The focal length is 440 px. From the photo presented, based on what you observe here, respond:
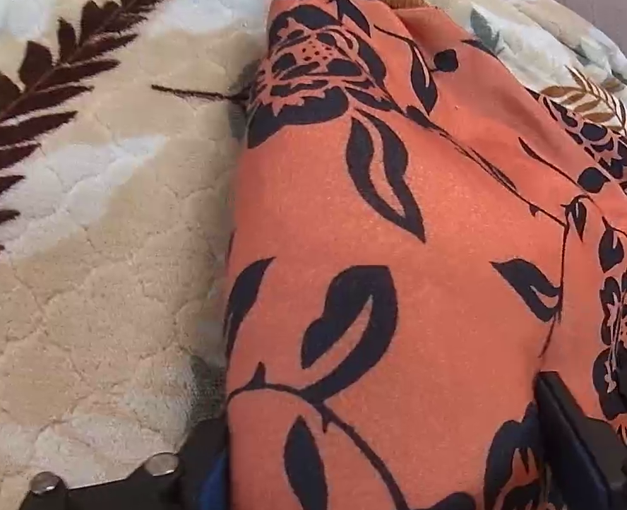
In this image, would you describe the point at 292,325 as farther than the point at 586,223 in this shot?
No

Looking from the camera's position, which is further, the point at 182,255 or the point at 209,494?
the point at 182,255

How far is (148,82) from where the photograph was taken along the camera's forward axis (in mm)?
162

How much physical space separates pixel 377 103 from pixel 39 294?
0.120 metres

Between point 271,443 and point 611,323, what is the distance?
12.8 cm

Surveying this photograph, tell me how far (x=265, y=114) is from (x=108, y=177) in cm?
6.4

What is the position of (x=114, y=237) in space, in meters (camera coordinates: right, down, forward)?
(-0.067, -0.006, 0.135)

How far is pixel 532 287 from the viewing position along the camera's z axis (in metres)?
0.104

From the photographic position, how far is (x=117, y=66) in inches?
6.25

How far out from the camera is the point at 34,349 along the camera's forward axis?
4.39 inches

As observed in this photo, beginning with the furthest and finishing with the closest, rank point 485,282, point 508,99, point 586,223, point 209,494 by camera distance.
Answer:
point 508,99
point 586,223
point 485,282
point 209,494

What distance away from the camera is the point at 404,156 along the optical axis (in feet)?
0.356

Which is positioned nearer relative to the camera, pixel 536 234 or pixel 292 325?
pixel 292 325

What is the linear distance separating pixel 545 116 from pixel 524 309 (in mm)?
115

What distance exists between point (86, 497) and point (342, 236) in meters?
0.080

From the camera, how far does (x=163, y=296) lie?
0.443ft

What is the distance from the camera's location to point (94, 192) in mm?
138

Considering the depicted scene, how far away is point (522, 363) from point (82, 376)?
12.4 cm

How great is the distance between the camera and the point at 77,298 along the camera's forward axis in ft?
0.404

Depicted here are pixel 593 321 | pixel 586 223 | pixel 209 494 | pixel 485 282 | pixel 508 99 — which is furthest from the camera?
pixel 508 99

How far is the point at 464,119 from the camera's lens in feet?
0.538

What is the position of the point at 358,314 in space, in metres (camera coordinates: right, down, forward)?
(0.009, 0.012, 0.088)

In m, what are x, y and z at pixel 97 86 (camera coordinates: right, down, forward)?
(-0.091, -0.067, 0.153)
